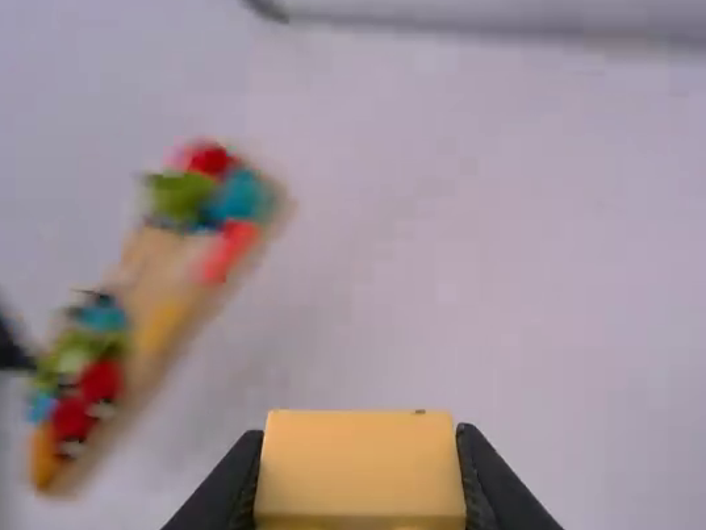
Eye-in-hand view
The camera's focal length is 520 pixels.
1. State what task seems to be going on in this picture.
A gripper is holding a yellowish block, perhaps to move it or place it somewhere.
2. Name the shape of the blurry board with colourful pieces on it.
A long rectangle
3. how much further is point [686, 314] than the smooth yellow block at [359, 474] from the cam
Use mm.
Point [686, 314] sits 155 mm further back.
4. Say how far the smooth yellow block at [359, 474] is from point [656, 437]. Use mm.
192 mm or so.
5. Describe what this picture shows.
A dark gripper holds a smooth yellowish block above a pale surface, with a blurry tan board carrying red, green, blue and yellow pieces on the left.
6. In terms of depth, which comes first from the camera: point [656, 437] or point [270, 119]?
I'd say point [656, 437].
